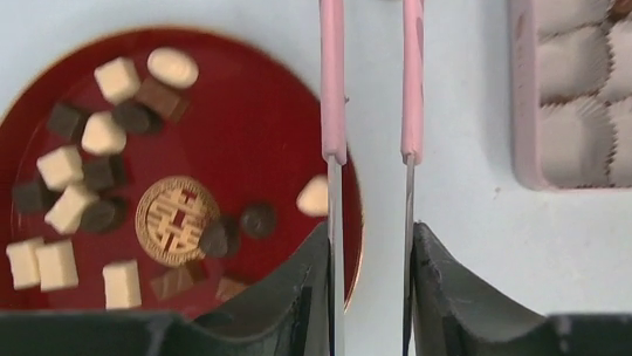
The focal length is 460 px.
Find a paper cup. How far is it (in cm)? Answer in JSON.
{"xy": [576, 129], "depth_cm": 34.0}
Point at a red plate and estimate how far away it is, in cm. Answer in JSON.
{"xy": [246, 138], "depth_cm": 36.1}
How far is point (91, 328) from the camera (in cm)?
3.4
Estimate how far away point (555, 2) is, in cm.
34.3
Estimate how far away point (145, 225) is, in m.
0.364
